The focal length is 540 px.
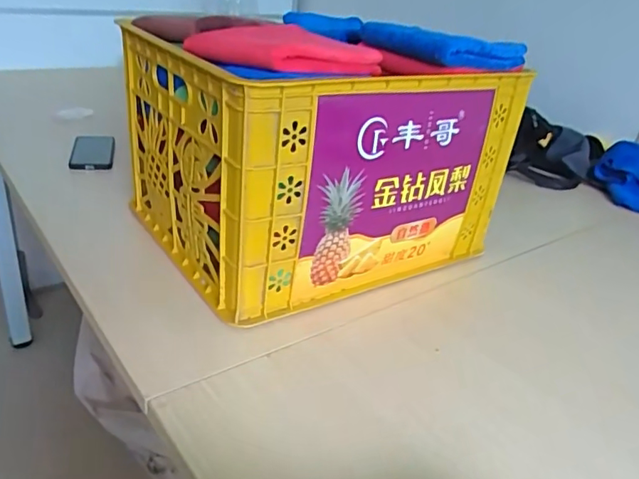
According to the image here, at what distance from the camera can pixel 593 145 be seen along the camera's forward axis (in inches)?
56.20

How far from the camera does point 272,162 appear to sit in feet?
1.83

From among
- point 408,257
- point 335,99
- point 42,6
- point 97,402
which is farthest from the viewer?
point 42,6

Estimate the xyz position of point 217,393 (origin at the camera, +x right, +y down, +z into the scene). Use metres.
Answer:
(-0.101, 0.152, 0.541)

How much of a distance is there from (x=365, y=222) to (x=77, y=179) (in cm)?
113.2

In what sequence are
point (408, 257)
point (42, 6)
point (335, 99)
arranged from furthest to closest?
1. point (42, 6)
2. point (408, 257)
3. point (335, 99)

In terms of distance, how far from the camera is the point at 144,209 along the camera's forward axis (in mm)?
857

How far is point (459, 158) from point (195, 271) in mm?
387

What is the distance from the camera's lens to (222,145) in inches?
22.51

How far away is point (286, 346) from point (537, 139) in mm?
1043

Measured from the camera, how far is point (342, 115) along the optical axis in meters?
0.59

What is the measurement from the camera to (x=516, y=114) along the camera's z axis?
0.80 meters

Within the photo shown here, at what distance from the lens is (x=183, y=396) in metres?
0.53

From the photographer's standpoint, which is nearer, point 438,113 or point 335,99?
point 335,99

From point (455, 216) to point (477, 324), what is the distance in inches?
6.87

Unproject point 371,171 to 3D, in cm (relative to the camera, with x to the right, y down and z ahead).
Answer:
(6.1, -8.1, 64.7)

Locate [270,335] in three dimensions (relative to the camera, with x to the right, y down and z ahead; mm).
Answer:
(-57, 112, 636)

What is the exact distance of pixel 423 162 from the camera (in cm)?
69.6

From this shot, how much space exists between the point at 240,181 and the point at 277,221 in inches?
2.53

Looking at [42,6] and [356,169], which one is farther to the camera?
[42,6]

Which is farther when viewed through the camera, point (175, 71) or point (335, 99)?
point (175, 71)

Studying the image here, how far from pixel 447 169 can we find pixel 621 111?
992 millimetres

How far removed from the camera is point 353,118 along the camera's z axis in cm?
59.5
